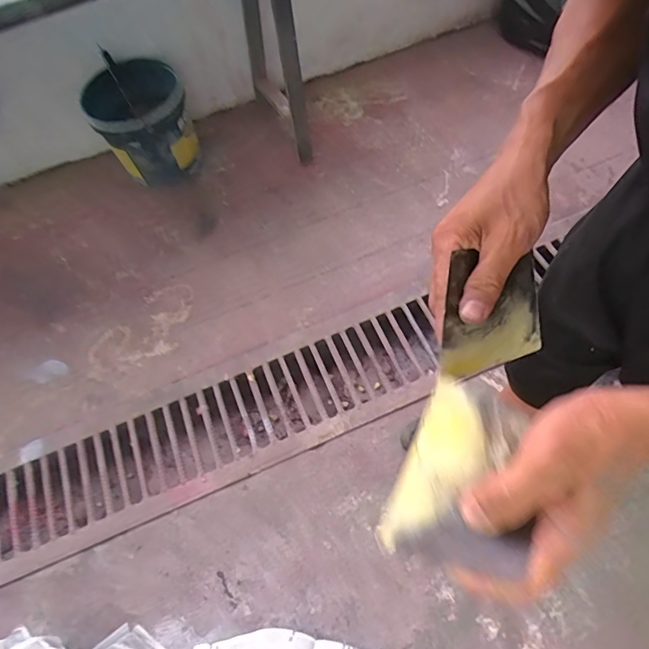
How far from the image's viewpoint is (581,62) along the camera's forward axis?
0.352 m

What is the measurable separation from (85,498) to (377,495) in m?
0.864

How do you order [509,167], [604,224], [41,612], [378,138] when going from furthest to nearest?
1. [378,138]
2. [41,612]
3. [604,224]
4. [509,167]

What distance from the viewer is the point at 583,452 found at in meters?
0.249

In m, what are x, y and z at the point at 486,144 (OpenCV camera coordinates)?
(0.589, -0.654, 1.639)

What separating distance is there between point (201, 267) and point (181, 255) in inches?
3.61

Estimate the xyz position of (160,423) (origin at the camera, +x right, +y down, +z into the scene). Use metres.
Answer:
(-0.482, 0.291, 1.323)

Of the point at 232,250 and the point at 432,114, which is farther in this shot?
the point at 432,114

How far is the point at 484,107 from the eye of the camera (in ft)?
5.689

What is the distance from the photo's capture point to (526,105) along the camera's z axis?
0.354 metres

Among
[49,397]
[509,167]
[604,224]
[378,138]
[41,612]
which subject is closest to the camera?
[509,167]

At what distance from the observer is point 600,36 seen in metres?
0.350

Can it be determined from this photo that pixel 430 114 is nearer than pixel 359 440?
No

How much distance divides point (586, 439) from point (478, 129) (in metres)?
1.678

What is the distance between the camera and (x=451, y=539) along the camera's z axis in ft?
0.904

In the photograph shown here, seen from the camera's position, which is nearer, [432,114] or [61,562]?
[61,562]

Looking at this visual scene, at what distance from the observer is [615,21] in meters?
0.347

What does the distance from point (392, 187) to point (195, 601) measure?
1.336m

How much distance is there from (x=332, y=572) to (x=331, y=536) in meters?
0.076

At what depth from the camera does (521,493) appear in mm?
258

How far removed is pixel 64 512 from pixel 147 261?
81.2cm

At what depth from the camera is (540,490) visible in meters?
0.256

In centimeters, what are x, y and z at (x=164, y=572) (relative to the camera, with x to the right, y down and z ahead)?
(-38.5, 59.7, 108.4)
